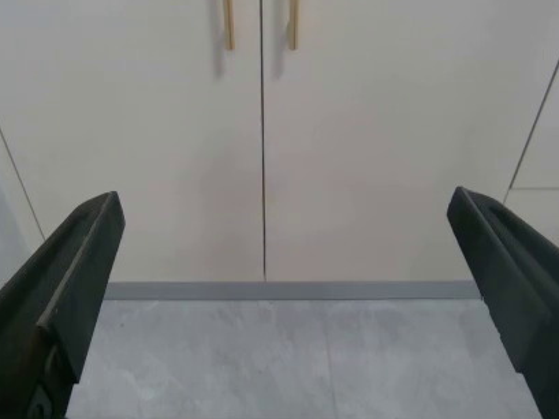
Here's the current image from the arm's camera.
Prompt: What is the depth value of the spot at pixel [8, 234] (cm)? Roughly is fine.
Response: 73

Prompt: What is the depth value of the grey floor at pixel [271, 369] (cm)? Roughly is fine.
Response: 84

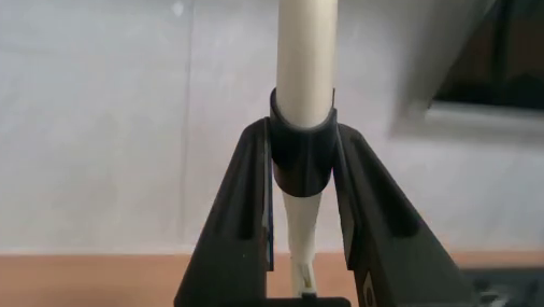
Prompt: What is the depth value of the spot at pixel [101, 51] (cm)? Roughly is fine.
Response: 59

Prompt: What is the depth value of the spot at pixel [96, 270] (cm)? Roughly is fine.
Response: 63

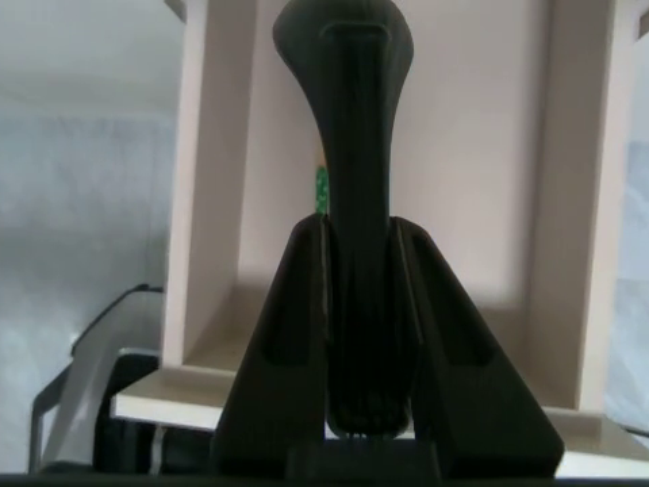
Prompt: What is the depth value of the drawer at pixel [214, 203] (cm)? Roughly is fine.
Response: 44

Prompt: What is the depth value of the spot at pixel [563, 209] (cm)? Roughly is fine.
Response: 39

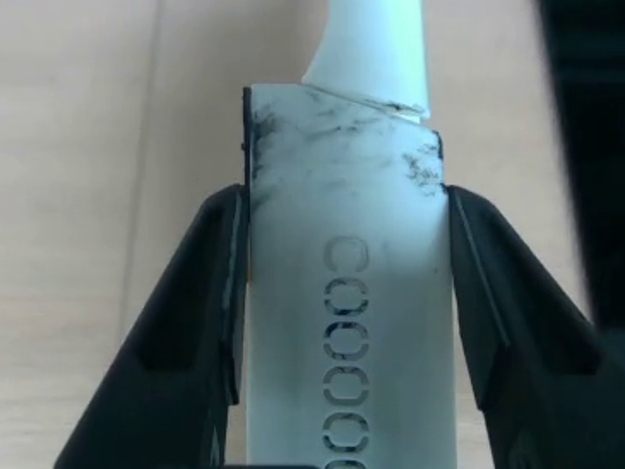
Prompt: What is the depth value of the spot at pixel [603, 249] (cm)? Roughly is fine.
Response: 24

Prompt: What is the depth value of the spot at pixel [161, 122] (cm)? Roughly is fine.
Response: 27

